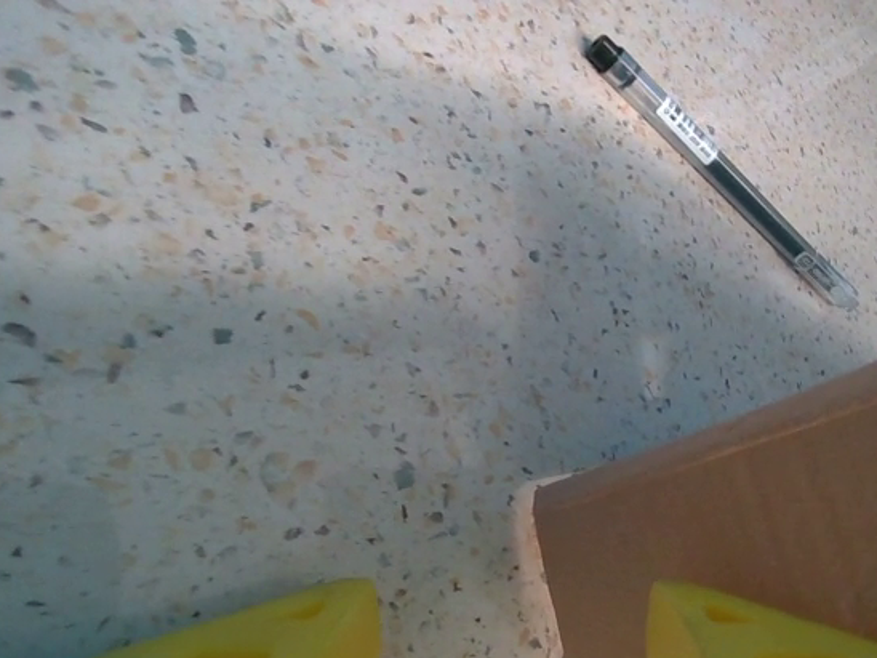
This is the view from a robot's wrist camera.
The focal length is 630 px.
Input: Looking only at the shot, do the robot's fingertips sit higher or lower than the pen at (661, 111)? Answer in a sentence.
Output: In the shot, the robot's fingertips appear lower than the pen at (661, 111).
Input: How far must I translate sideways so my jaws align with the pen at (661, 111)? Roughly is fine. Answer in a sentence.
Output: With respect to the gripper tips, the lateral displacement of the pen is 0.04 m to the right.
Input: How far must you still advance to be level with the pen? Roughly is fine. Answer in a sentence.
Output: Counting only the direction the gripper points, the pen is ahead of the jaw tips by 0.14 m.
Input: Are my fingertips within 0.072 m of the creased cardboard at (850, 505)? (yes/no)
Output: Yes
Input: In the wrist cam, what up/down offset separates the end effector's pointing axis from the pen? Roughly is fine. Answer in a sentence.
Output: In the gripper frame, the vertical correction needed to align with the pen is 0.06 m up.
